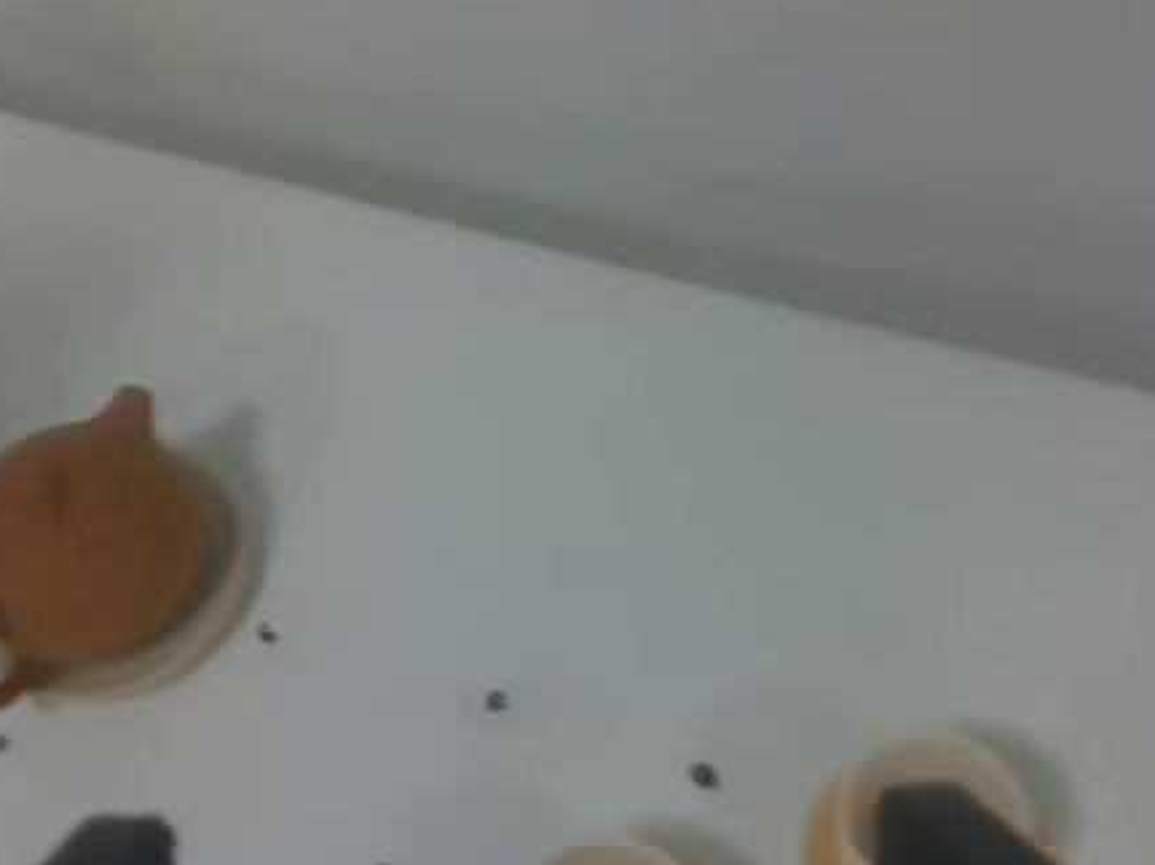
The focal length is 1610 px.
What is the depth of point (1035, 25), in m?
0.534
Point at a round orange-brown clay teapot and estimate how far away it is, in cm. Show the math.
Position in the image: (84, 539)
Endpoints: (9, 447), (101, 658)
Size in the image = √((101 − 9)² + (658 − 447)²) = 230 px
Physical size ≈ 8.4 cm
Distance = focal length × physical size ÷ size in the image = 1610 × 8.4 ÷ 230 = 58.8 cm
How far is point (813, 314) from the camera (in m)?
0.646
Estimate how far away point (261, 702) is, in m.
0.595
